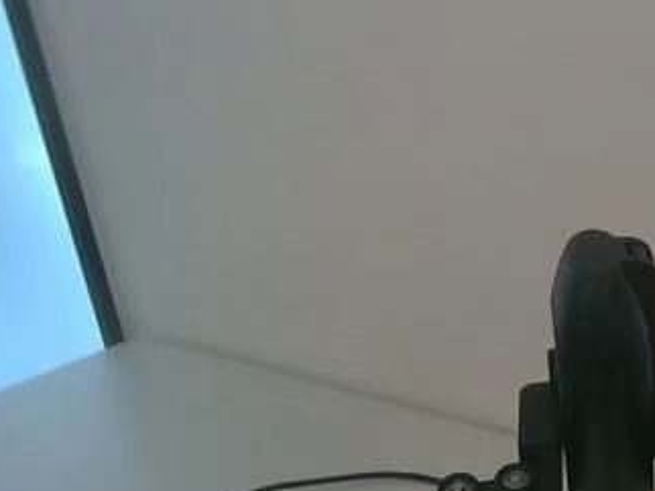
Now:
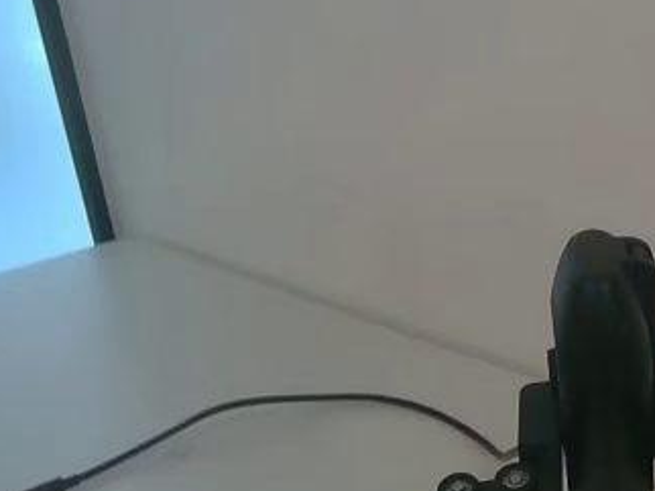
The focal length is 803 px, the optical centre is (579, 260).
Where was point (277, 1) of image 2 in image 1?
[274, 107]
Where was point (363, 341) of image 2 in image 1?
[373, 419]
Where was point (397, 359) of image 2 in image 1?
[408, 435]
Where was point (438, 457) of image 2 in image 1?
out of view
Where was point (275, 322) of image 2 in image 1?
[288, 408]
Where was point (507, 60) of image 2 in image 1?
[493, 150]
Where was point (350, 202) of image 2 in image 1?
[353, 288]
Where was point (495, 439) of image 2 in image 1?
out of view
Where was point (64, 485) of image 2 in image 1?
out of view
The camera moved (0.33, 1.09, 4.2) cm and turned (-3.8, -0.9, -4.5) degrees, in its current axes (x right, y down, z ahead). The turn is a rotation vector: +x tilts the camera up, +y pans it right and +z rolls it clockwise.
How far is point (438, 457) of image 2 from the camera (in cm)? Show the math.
In image 1: out of view, so can't triangulate
Estimated depth ≈ 50.6 cm
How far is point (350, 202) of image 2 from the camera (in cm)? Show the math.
In image 1: (353, 288)
Lens distortion: small
Without the rotation = (353, 288) rotated by (3.8, 0.9, 4.5) degrees = (367, 218)
Shift in x = 367 − 350 = 17 px
Pixels from centre = 367 − 579 = -212 px
Depth = (focal length × move right − pixels from centre × move ahead) ÷ shift = (803 × 0.33 − (-212) × 4.2) ÷ 17 = (264.99 − (-890.4)) ÷ 17 = 1155.39 ÷ 17 = 68.0 cm
